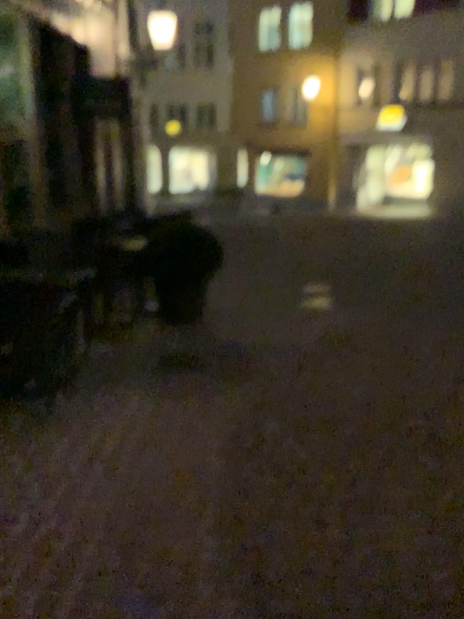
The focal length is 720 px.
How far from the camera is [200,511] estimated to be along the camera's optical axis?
286 cm

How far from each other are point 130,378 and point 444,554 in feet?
7.54

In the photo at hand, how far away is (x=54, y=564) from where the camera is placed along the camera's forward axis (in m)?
2.50

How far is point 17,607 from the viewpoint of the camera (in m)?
2.25

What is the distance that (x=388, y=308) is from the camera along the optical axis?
16.3 feet

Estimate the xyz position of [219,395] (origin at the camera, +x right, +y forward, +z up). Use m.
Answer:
(-0.07, 3.99, -0.47)

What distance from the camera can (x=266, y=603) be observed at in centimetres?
224

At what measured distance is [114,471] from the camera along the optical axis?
10.8 ft

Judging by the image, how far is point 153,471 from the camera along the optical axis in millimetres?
3306

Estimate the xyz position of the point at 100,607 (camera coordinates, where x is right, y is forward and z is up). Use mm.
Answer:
(-402, 2249, -911)

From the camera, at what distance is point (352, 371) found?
404 cm

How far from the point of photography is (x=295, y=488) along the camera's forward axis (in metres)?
3.01

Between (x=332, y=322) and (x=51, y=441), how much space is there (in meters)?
2.05

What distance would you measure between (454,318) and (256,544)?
2.61 m

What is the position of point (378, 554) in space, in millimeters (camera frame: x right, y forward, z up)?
(500, 2470, -831)

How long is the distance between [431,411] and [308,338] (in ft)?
4.33
